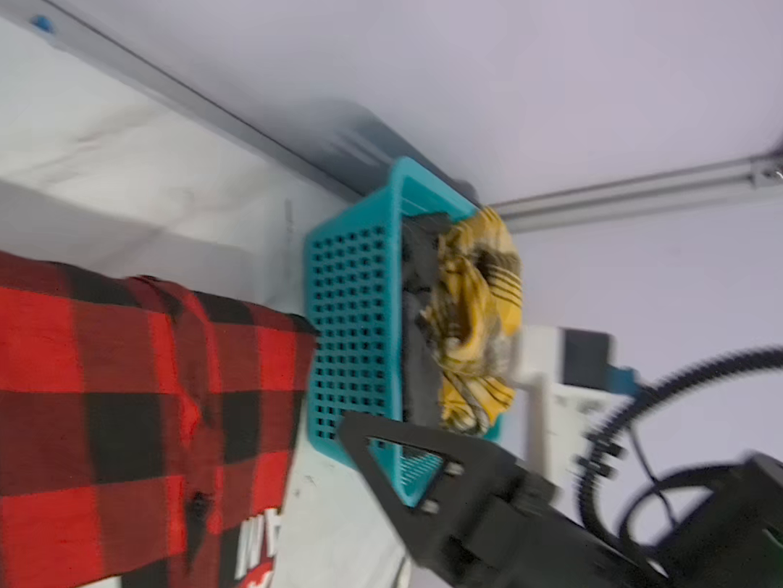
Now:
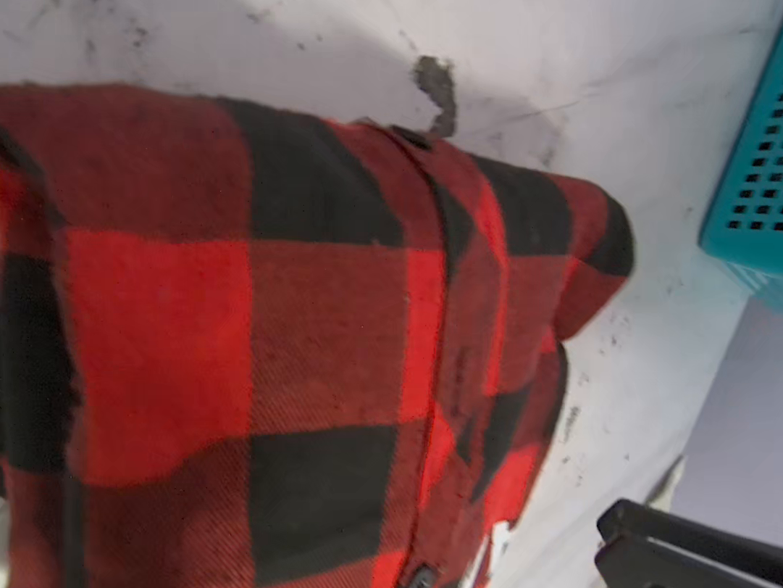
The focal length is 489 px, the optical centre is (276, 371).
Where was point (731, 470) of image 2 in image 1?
hidden
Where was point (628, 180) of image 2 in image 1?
hidden
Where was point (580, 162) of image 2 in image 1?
hidden
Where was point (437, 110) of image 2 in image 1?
out of view
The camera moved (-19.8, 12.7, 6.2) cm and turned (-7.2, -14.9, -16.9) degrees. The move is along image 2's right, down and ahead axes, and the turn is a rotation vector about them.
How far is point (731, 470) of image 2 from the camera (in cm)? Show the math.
In image 1: hidden, so can't triangulate
Depth ≈ 58.5 cm
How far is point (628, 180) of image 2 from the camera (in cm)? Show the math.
In image 1: hidden, so can't triangulate
Depth ≈ 28.9 cm
